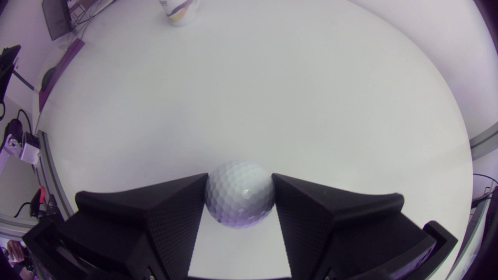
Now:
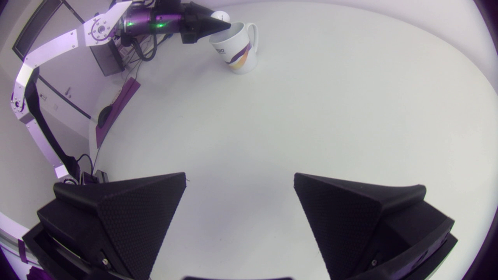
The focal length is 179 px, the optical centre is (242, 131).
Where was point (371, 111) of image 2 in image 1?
[299, 59]
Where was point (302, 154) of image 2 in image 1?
[226, 90]
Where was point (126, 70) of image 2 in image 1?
[72, 33]
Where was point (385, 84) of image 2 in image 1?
[317, 41]
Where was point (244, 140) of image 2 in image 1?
[173, 80]
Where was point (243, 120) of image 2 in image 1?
[174, 63]
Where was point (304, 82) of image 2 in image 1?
[236, 33]
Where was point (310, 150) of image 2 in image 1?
[234, 86]
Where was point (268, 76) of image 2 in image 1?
[203, 27]
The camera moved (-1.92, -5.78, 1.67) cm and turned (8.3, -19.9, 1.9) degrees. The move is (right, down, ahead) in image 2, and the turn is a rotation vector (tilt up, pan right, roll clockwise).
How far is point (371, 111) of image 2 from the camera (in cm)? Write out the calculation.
Same point in image 1: (299, 59)
Lens distortion: too large to triangulate
Depth ~ 22.7 cm
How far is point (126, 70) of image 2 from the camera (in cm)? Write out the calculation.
Same point in image 1: (72, 33)
Lens distortion: too large to triangulate
Depth ~ 94.7 cm
